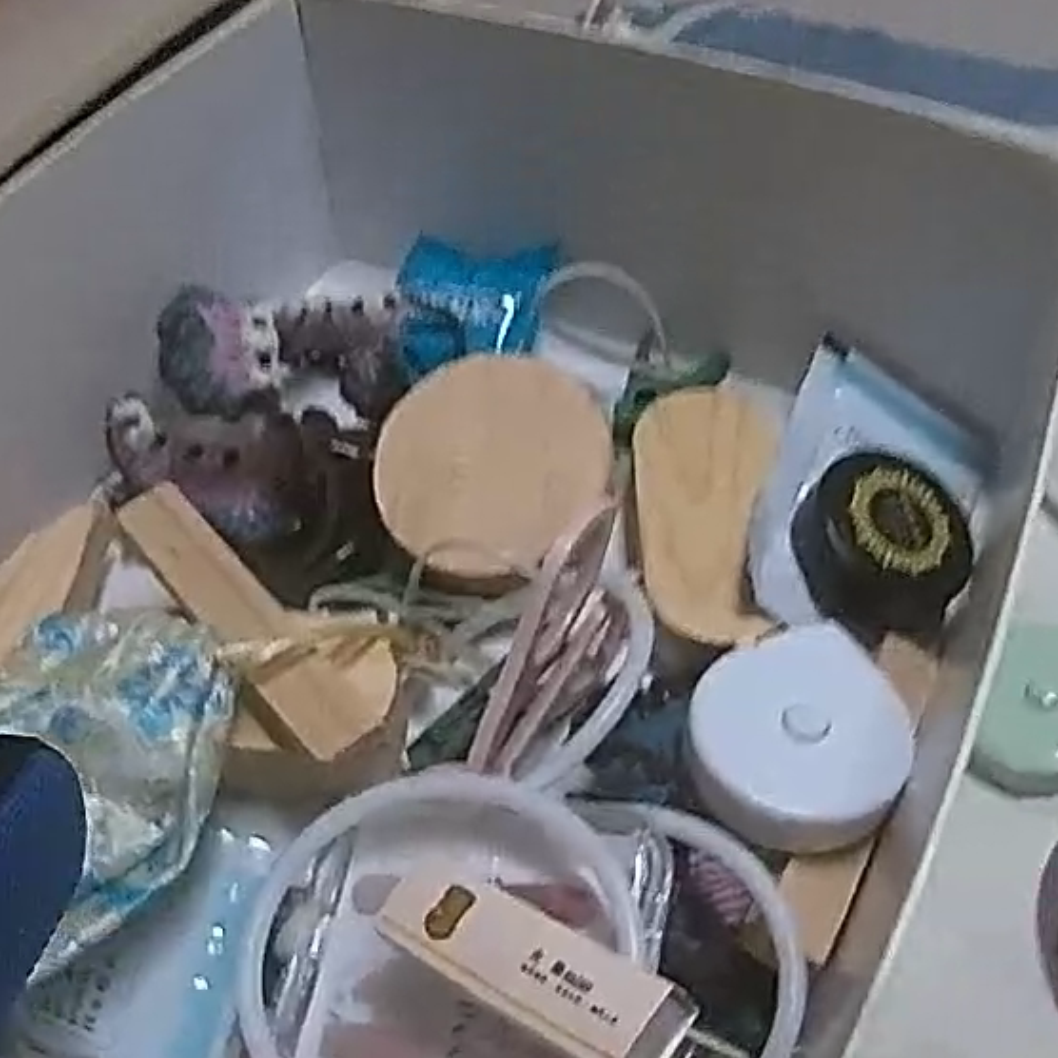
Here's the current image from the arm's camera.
- Planning a pinch grasp on the round wooden lid at 495,453: how wide is it? Use centimeters. Answer in JSON.
- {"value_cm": 6.7}
